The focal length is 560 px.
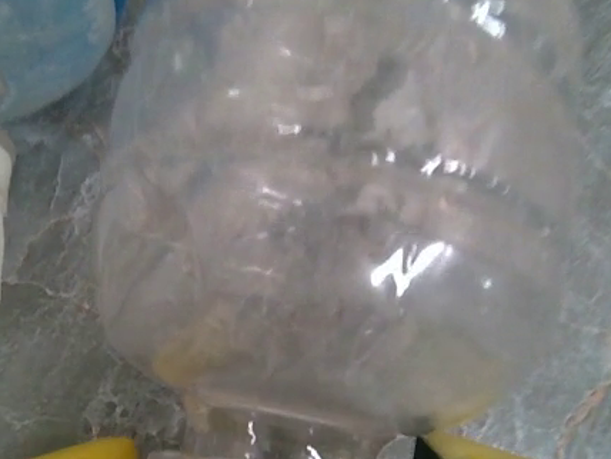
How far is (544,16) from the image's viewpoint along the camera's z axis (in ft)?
0.471

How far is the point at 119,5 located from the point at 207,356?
5.3cm

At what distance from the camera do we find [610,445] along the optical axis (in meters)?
0.120

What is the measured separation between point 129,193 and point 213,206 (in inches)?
0.63

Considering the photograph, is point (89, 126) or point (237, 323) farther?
point (89, 126)

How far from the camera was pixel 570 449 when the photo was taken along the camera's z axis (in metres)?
0.117

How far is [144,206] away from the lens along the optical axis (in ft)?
0.277

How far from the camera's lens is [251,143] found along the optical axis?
3.26 inches

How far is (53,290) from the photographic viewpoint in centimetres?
9.9

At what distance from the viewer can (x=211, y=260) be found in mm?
78

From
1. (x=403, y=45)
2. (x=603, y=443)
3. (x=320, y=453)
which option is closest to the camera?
(x=320, y=453)

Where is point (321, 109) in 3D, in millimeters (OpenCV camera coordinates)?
(2, -18, 87)

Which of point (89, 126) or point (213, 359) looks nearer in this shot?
point (213, 359)

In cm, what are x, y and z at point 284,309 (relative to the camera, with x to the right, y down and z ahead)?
(-0.3, 1.1, 7.6)

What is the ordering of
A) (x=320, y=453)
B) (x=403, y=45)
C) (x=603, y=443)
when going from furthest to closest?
1. (x=603, y=443)
2. (x=403, y=45)
3. (x=320, y=453)

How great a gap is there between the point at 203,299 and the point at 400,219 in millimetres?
30

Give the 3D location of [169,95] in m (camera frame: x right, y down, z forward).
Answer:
(-0.022, -0.022, 0.092)

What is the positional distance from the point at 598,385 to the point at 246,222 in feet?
0.298

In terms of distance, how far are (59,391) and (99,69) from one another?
6.3cm

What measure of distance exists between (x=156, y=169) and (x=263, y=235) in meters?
0.022

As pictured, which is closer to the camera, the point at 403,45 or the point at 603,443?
the point at 403,45

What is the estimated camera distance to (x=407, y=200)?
3.30 inches

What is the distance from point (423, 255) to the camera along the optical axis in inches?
3.23
